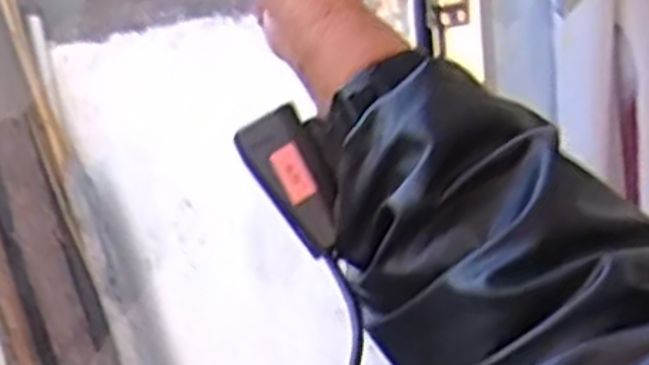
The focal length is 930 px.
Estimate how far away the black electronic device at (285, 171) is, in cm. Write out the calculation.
Endpoints: (252, 121), (333, 256)
True size ~ 7.1 cm
Apparent size = sqrt((333 - 252)**2 + (256 - 121)**2) = 157 px
Depth = focal length * true size / apparent size = 930 * 7.1 / 157 = 42.1 cm
